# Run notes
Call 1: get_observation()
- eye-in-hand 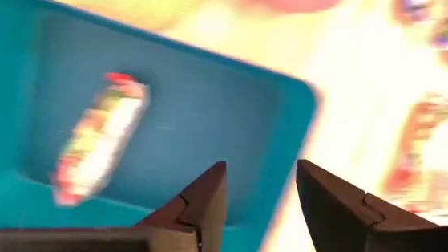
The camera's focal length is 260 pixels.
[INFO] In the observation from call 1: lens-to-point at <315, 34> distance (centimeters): 24.1
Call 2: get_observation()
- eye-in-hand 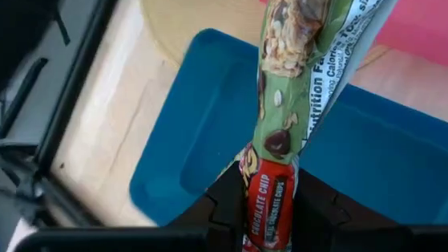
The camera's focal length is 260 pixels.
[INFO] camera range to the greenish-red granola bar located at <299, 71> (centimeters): 6.7
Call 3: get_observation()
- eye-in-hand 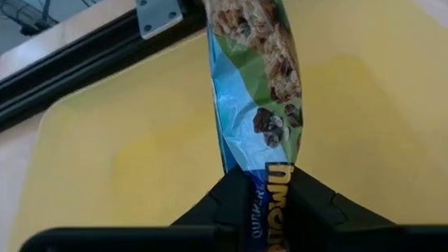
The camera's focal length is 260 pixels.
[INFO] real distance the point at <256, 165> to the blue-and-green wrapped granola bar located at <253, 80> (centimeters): 3.2
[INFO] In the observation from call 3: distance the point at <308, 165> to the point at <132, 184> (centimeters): 15.6
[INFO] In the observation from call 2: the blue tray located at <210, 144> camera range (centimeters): 29.6
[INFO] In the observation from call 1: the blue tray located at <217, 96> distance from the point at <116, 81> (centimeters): 9.3
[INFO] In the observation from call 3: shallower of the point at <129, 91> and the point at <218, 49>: point at <218, 49>
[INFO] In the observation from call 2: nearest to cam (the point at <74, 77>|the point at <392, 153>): point at <392, 153>
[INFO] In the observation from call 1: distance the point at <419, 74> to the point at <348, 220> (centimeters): 26.5
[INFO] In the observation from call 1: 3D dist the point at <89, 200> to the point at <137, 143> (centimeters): 7.8
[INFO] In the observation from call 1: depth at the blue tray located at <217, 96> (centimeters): 25.2
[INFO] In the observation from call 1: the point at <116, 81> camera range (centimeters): 24.0
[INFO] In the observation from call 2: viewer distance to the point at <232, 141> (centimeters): 28.4
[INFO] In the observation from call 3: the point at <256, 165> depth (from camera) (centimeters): 9.3
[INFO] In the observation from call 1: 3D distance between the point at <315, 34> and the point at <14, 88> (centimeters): 28.0
